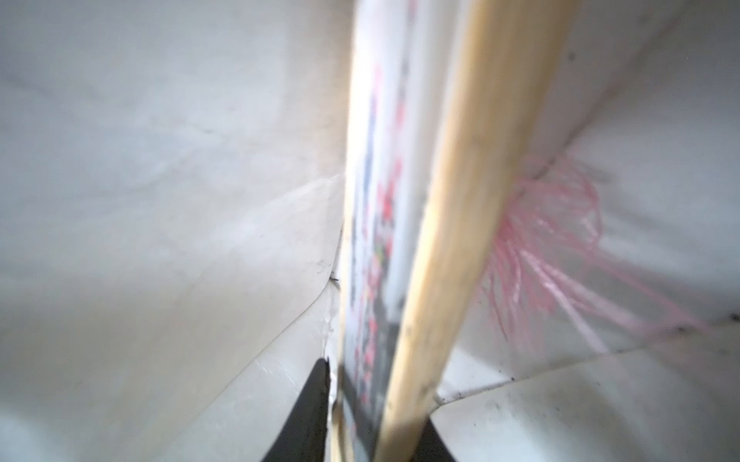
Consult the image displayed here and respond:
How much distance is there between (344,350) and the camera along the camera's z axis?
0.290 ft

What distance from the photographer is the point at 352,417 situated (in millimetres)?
87

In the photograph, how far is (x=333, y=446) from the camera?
9.6cm

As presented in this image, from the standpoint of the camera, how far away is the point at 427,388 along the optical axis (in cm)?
7.1

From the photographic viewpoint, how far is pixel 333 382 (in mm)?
136

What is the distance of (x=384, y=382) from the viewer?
0.260 feet

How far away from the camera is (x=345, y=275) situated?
92 mm

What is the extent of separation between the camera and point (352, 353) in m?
0.085
